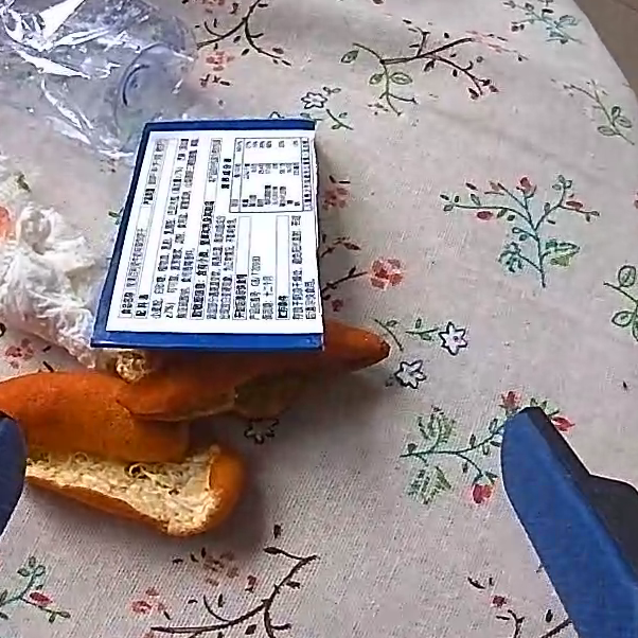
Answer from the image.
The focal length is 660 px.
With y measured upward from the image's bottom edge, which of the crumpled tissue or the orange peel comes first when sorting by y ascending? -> the orange peel
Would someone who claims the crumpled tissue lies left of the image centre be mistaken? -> no
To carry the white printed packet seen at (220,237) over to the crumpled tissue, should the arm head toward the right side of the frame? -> no
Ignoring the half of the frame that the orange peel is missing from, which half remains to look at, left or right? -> left
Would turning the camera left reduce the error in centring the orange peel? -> yes
